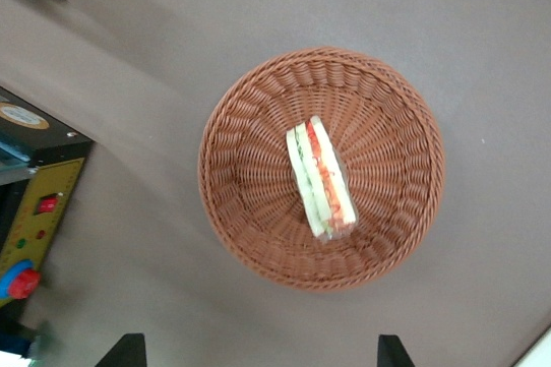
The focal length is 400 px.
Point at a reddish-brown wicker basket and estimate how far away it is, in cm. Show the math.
Location: (383, 131)
Endpoints: (203, 139), (439, 198)
Span in pixels = √((439 - 203)² + (198 - 139)²) = 243 px
Real span ≈ 28.7 cm
Distance from the camera = focal length · real span / span in pixels = 400 · 28.7 / 243 = 47.2 cm
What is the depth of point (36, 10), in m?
0.496
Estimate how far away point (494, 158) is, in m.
0.501
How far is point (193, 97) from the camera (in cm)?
50.9
